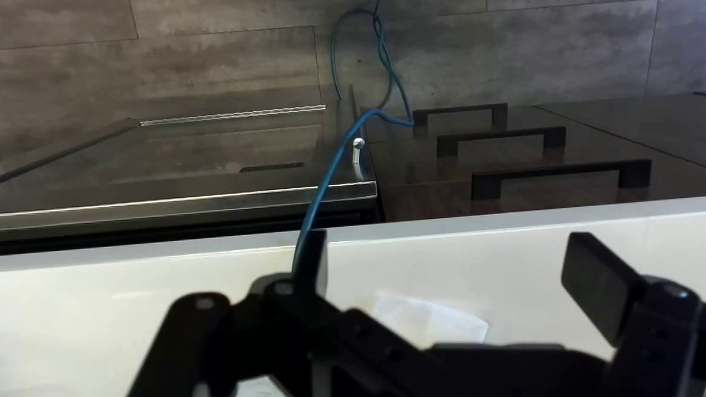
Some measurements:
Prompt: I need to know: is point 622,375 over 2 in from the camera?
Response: yes

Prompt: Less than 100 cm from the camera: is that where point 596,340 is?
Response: yes

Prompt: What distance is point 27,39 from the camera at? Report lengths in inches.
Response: 54.1 in

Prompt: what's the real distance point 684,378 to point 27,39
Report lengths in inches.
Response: 68.9 in

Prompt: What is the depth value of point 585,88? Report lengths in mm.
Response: 1384 mm

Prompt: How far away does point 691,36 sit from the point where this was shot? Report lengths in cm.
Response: 134.1 cm

